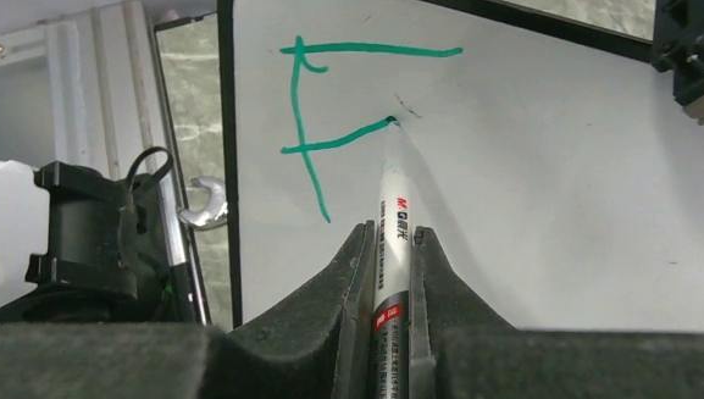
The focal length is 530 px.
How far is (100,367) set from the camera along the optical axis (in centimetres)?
3.6

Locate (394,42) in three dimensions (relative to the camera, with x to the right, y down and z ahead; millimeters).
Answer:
(13, -49, 162)

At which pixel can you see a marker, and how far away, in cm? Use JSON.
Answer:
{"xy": [394, 223], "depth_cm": 13.5}

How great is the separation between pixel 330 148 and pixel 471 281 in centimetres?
7.6

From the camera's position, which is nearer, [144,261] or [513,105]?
[513,105]

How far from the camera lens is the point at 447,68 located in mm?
160

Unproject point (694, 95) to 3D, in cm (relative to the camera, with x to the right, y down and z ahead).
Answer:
(7.5, -2.3, 10.6)

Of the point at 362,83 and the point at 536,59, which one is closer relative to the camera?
the point at 536,59

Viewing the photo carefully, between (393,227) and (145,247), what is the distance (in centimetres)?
32.9

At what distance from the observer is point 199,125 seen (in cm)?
47.5

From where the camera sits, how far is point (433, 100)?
0.167 m

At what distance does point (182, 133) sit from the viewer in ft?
1.554

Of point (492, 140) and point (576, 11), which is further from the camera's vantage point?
point (576, 11)

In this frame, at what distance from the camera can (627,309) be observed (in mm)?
192

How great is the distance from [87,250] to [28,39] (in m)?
0.337

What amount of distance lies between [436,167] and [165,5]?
466 mm

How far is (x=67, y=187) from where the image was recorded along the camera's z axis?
28.7cm

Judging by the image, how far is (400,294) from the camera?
0.114 meters
